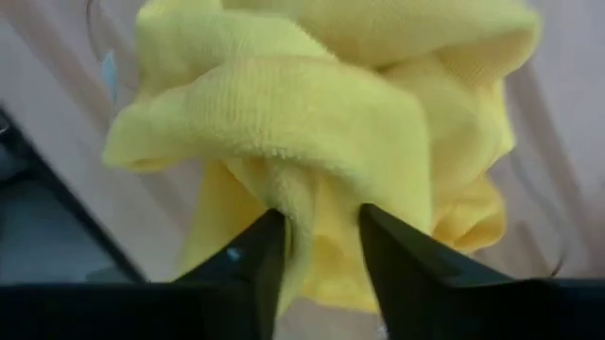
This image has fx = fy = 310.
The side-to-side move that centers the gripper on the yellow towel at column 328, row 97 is 0.2 centimetres left.
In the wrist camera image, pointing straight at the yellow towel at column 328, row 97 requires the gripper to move up.
